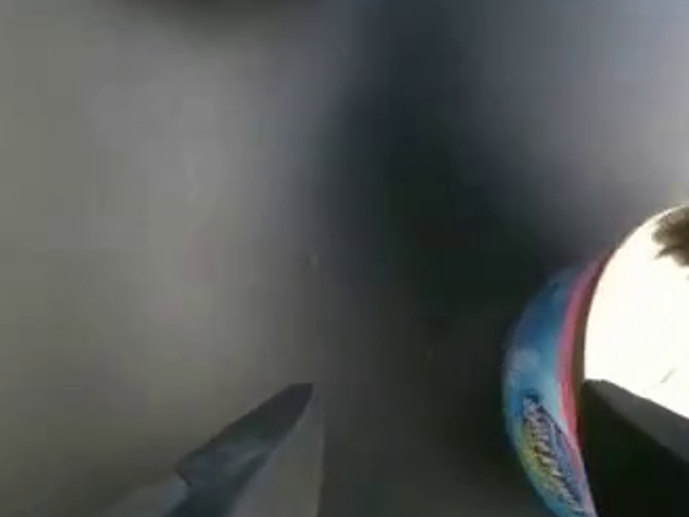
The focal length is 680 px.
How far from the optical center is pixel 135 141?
0.167 metres

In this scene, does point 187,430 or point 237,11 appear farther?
point 237,11

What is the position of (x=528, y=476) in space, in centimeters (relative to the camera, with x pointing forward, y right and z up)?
(16.3, 4.6, -5.4)

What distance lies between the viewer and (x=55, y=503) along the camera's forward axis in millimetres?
142

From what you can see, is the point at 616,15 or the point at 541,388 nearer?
the point at 541,388

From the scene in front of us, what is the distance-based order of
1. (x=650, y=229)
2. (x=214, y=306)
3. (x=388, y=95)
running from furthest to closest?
(x=388, y=95) > (x=214, y=306) > (x=650, y=229)

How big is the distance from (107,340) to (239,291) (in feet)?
0.101

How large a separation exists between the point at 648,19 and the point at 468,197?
0.326 ft

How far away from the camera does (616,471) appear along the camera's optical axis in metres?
0.087

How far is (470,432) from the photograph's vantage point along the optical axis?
0.553 ft

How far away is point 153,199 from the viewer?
0.539ft

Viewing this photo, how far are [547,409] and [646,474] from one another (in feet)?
0.198

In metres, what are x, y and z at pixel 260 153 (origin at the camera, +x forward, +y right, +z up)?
(0.174, -0.020, 0.026)

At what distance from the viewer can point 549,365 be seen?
13.9cm

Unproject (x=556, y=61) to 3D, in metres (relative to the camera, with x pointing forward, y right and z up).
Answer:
(0.207, 0.065, 0.060)

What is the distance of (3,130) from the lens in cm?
16.0

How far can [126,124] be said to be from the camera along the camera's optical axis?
0.550ft

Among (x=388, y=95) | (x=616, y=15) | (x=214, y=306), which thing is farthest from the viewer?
(x=616, y=15)

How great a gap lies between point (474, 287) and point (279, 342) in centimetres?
5.4

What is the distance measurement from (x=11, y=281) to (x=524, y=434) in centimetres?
11.9

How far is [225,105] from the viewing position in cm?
17.5

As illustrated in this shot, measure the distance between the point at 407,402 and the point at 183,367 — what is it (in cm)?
5.4

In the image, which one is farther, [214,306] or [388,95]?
[388,95]
